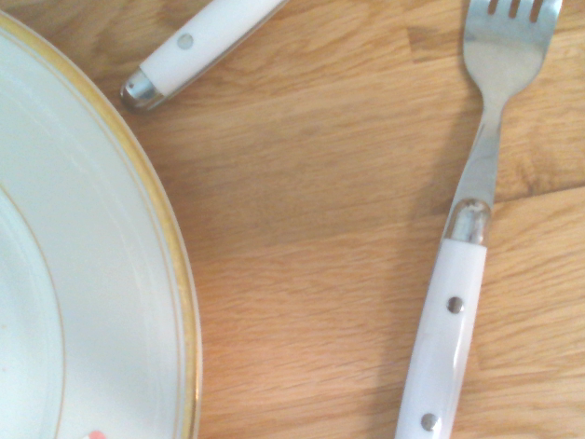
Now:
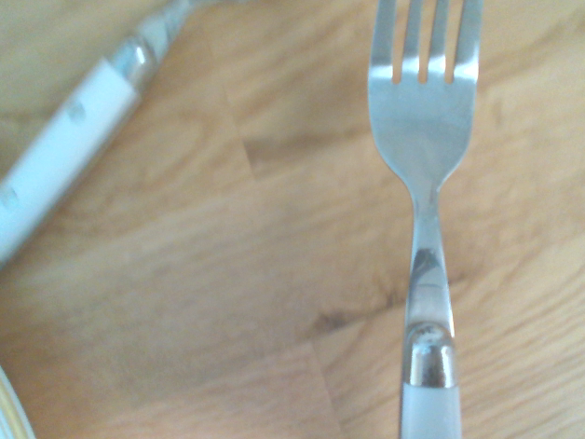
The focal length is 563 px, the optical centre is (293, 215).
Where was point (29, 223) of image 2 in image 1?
[197, 67]
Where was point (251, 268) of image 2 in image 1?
[395, 145]
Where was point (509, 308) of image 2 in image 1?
out of view
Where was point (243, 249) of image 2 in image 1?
[391, 125]
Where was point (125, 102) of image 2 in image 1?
out of view
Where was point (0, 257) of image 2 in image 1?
[164, 92]
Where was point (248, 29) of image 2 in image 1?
out of view
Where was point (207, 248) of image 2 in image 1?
[356, 119]
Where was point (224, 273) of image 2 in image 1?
[368, 146]
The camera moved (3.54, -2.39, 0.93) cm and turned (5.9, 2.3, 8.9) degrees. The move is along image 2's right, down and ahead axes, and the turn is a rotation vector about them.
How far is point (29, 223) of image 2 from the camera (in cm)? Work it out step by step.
In image 1: (197, 67)
Lens distortion: small
With the camera's turn undone = (197, 67) rotated by (-5.9, -2.3, -8.9) degrees = (159, 144)
Parallax in x = 159 - 29 = 130 px
Pixels from centre = 159 - 293 = -134 px
Depth = (focal length · move right - pixels from centre · move ahead) / parallax = (563 · 3.54 - (-134) · 0.93) / 130 = (1993.02 - (-124.62)) / 130 = 2117.64 / 130 = 16.3 cm
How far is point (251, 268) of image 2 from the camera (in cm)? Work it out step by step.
In image 1: (395, 145)
Lens distortion: small
With the camera's turn undone = (395, 145) rotated by (-5.9, -2.3, -8.9) degrees = (364, 190)
Parallax in x = 364 - 251 = 113 px
Pixels from centre = 364 - 293 = 71 px
Depth = (focal length · move right - pixels from centre · move ahead) / parallax = (563 · 3.54 - 71 · 0.93) / 113 = (1993.02 - 66.03) / 113 = 1926.99 / 113 = 17.1 cm
